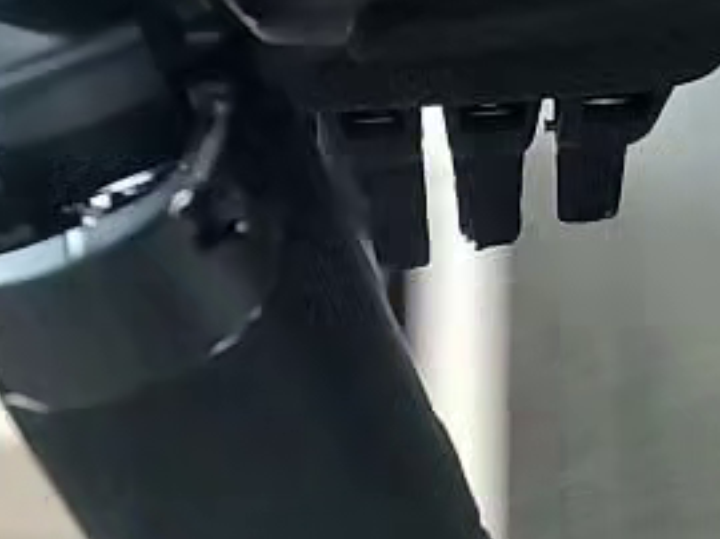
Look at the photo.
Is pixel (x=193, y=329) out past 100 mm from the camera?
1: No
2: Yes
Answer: 1: No
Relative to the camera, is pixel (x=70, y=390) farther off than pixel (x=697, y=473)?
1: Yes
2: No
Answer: 2: No
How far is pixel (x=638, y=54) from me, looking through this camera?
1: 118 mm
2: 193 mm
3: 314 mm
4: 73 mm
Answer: 4: 73 mm
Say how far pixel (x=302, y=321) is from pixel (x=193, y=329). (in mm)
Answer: 9 mm
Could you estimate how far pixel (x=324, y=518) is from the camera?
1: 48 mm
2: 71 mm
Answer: 2: 71 mm
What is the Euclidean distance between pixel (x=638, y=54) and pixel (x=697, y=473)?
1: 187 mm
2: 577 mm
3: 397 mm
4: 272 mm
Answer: 2: 577 mm
